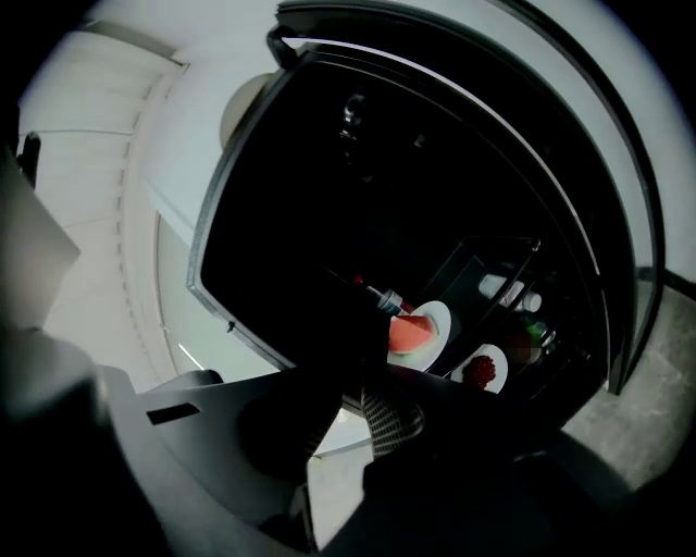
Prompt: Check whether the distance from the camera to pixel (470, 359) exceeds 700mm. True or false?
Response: false

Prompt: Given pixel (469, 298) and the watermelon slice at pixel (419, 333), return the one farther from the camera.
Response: pixel (469, 298)

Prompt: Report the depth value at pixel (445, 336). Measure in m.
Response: 0.211m

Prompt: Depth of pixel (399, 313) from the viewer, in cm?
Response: 41.4cm

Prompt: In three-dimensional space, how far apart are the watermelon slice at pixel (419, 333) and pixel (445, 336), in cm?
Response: 4.0cm

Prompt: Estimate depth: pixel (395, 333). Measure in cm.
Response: 26.1cm

